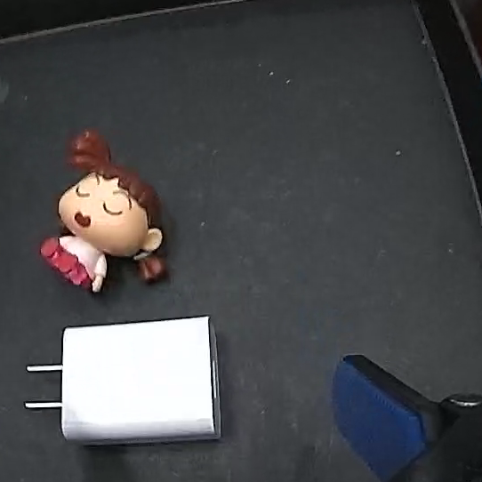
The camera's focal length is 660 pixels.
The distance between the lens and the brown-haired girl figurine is 21.1 centimetres.
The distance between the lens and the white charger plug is 18.8 centimetres.
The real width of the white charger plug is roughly 4.8 centimetres.
